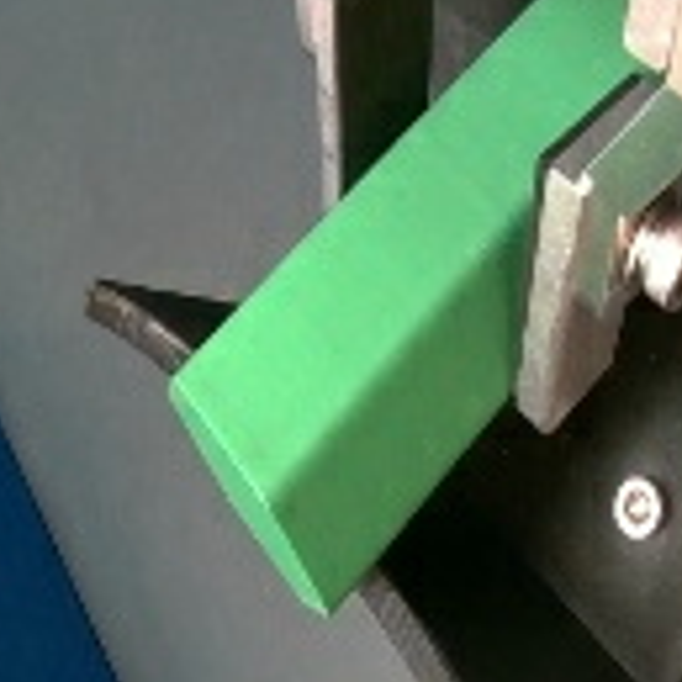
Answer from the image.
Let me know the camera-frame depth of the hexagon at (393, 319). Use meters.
about 0.128 m
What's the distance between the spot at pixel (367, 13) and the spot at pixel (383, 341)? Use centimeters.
about 4.7 cm
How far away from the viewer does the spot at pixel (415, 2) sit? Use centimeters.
about 15.4 cm
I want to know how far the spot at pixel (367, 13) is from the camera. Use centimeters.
about 14.7 cm
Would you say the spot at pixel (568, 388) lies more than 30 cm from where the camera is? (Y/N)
N
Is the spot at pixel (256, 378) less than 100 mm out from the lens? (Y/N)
N
